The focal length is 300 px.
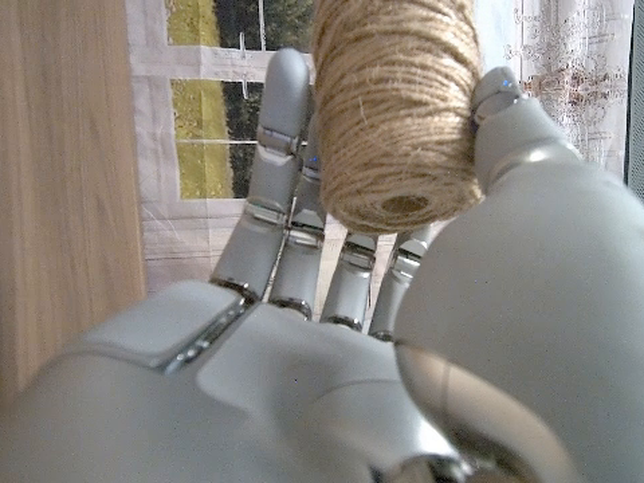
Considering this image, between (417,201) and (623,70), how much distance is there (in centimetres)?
70.2

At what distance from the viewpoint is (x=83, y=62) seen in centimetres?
35.8

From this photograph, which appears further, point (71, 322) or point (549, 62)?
point (549, 62)

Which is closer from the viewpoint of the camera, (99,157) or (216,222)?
(99,157)

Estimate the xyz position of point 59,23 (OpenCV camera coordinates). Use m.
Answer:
(-0.241, -0.189, 0.330)

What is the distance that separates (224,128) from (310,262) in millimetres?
401

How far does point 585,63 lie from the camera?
49.0 cm

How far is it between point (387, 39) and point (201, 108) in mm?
424

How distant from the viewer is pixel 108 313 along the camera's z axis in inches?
14.71

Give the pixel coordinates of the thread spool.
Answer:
[396,108]

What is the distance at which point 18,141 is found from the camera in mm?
278

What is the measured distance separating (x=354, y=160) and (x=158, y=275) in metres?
0.45

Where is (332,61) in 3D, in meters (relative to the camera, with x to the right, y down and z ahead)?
(0.004, -0.055, 0.102)

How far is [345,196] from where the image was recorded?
9.5 centimetres

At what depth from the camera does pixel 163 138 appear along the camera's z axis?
1.498 feet

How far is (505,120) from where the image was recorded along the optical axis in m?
0.08

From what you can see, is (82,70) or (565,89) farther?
(565,89)

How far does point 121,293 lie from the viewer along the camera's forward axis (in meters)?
0.40
